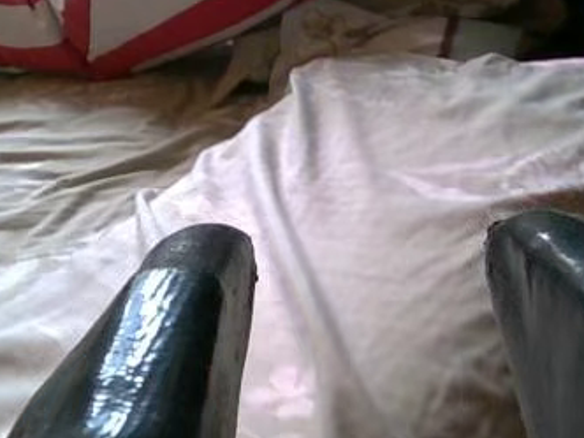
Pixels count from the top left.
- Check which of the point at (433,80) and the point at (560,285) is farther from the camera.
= point at (433,80)
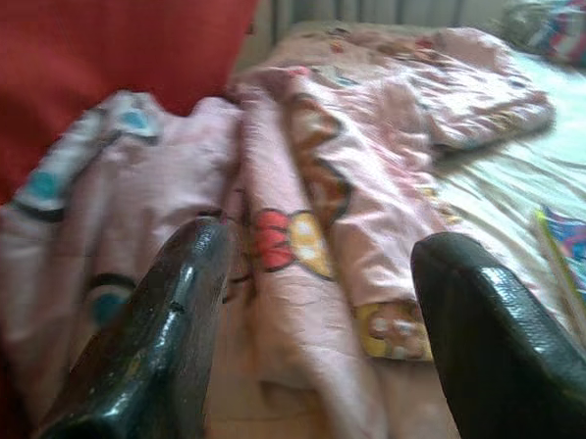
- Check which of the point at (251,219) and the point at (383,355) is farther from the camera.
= point at (251,219)
